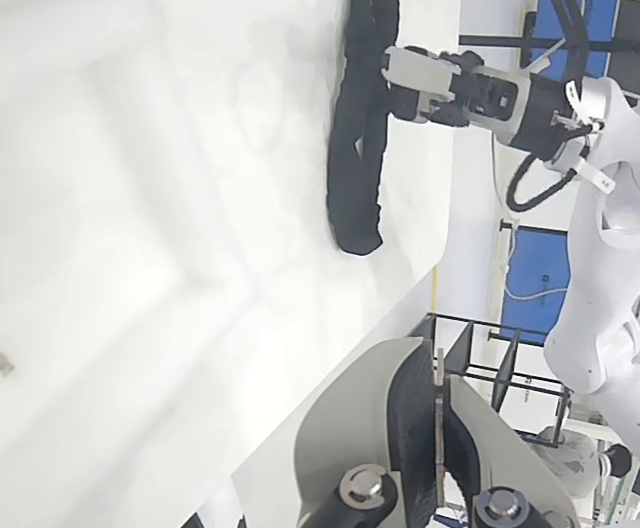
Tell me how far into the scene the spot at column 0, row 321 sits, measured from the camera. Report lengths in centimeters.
I'd estimate 22.3 cm.
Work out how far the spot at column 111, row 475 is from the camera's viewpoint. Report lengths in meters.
It's 0.288 m away.
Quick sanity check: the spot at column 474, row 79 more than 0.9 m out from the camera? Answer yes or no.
No
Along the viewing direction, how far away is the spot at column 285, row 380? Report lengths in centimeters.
44.5 cm from the camera.
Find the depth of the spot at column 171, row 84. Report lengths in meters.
Approximately 0.307 m.
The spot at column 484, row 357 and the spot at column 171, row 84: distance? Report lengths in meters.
Somewhere around 4.010 m.
